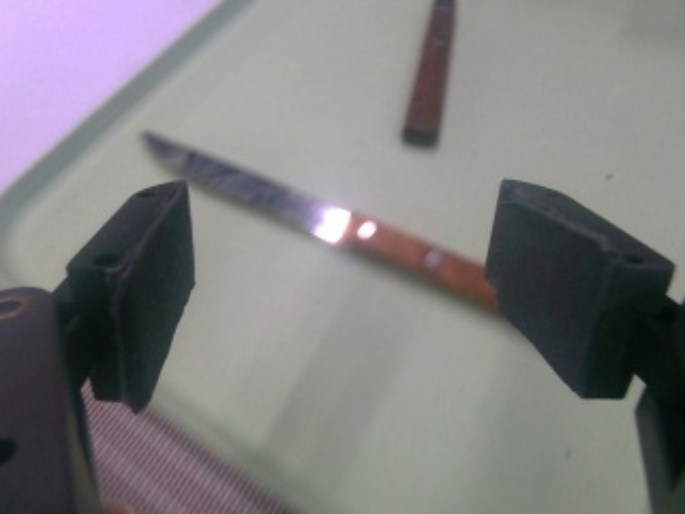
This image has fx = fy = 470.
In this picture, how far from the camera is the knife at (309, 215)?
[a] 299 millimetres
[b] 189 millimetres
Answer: [b] 189 millimetres
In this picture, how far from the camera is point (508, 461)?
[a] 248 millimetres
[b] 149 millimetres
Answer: [b] 149 millimetres
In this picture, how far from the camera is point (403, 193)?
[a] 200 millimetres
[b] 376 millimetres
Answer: [a] 200 millimetres
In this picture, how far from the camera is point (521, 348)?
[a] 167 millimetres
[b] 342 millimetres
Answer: [a] 167 millimetres
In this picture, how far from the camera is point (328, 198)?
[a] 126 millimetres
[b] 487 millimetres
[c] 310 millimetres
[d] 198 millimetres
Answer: [d] 198 millimetres
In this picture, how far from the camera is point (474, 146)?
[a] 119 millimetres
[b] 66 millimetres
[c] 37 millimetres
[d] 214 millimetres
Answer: [d] 214 millimetres
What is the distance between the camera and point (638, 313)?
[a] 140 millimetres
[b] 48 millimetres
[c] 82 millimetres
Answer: [c] 82 millimetres
